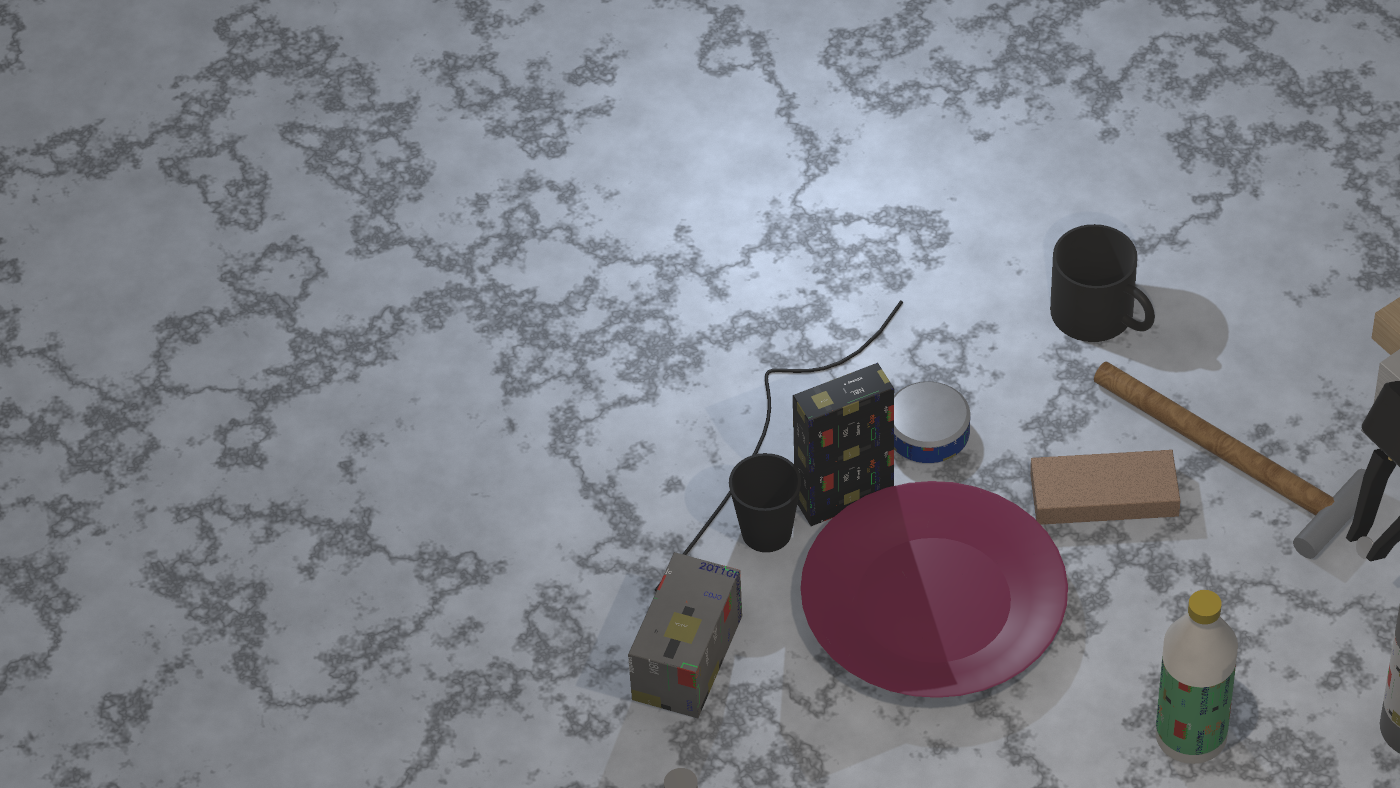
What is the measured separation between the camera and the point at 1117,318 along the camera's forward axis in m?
4.216

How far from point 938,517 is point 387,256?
2.227ft

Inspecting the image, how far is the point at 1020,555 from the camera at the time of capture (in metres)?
4.053

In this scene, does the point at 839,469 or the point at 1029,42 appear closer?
the point at 839,469

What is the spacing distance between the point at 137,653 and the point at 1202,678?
3.430 feet

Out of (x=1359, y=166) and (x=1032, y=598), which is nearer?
(x=1032, y=598)

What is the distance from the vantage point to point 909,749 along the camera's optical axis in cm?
392.8

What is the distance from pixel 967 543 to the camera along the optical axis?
407.4 cm

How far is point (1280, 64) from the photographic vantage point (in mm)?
4469

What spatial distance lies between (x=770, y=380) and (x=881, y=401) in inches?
9.76

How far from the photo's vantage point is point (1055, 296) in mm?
4220

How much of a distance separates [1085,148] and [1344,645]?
0.691 meters

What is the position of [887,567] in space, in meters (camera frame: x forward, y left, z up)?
(4.059, -0.186, -0.172)

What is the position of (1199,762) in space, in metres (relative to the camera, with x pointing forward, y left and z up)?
(3.906, -0.476, -0.351)

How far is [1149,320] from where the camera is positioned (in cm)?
418.7

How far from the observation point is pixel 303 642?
4.031m

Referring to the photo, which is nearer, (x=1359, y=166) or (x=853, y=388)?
(x=853, y=388)

